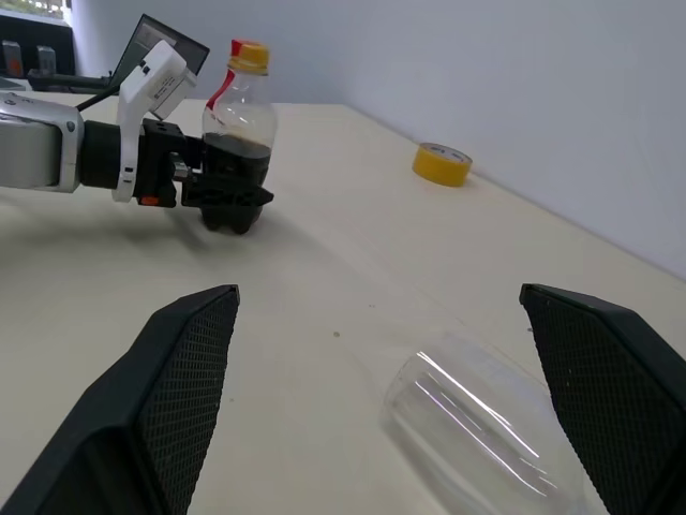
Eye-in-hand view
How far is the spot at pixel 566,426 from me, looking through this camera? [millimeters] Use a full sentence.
The distance between the lens and the spot at pixel 566,426 is 83 millimeters.
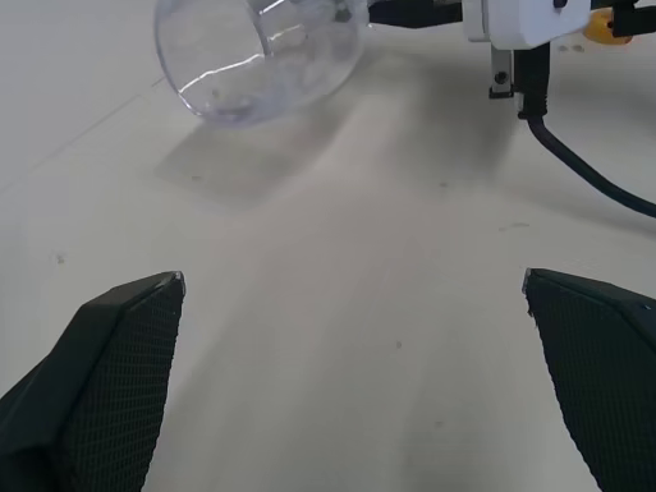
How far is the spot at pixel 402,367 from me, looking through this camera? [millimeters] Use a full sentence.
The distance between the lens and the spot at pixel 402,367 is 167 millimeters.
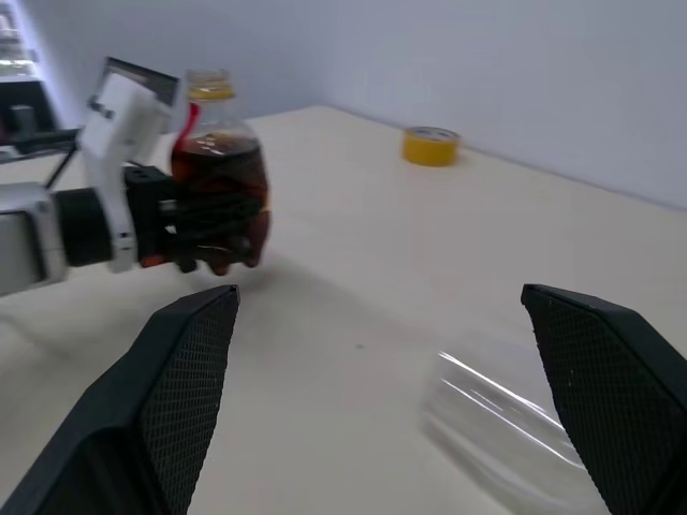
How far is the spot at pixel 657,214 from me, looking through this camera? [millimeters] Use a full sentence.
The distance between the lens and the spot at pixel 657,214 is 532 millimeters.
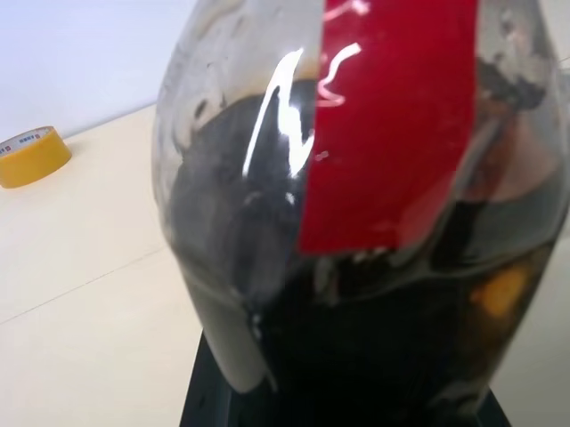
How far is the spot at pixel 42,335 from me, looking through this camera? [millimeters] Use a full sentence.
The distance between the lens and the spot at pixel 42,335 is 196 millimeters.
